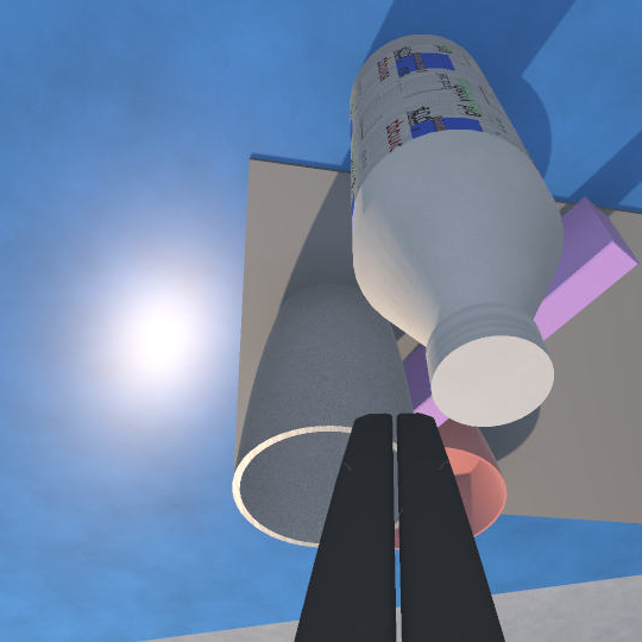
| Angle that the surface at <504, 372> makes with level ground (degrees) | 0 |
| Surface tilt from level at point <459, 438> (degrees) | 82 |
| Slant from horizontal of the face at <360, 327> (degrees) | 85 |
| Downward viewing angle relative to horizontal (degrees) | 53 |
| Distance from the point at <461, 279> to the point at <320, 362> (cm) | 14.7 |
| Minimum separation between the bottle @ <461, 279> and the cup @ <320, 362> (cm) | 6.6 |
